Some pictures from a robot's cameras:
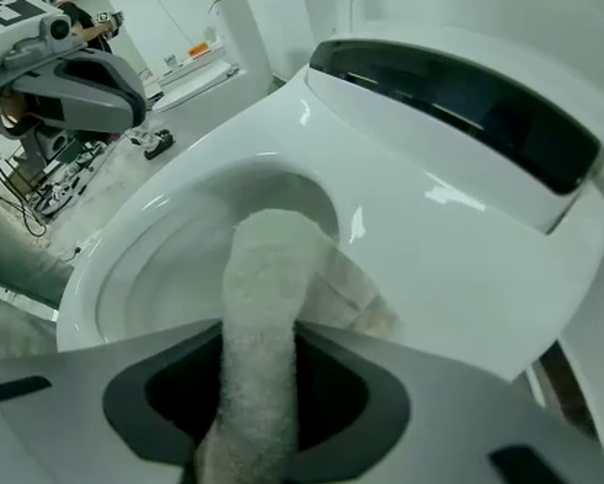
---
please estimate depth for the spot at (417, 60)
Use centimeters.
13.0cm.
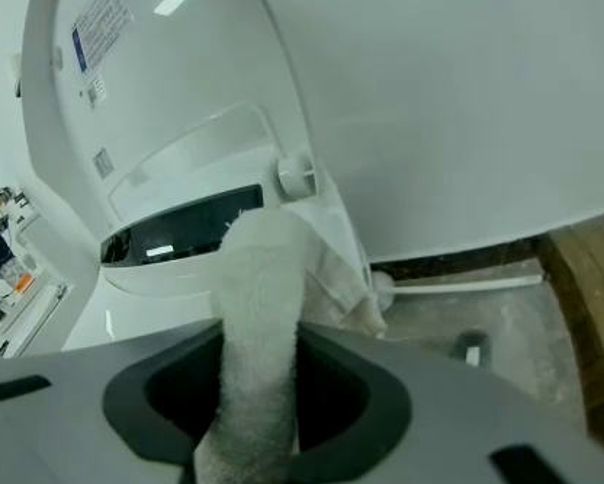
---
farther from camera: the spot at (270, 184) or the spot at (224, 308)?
The spot at (270, 184).
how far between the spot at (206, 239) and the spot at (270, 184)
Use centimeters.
6.7cm.
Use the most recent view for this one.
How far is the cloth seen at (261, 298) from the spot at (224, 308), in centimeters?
1.9cm.
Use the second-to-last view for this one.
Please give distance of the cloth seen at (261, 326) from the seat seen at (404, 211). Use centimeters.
11.6cm.
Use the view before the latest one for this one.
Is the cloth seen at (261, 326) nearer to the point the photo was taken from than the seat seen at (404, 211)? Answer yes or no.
Yes.
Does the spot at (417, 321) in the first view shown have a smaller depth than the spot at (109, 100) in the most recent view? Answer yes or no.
Yes.
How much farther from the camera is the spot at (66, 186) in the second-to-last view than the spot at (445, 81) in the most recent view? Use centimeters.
128.7cm.
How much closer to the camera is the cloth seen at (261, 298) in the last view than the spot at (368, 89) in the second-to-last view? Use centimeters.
7.3cm.
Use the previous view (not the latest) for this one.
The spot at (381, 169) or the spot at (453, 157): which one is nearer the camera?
The spot at (453, 157).
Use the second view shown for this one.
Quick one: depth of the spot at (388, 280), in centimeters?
57.5cm.
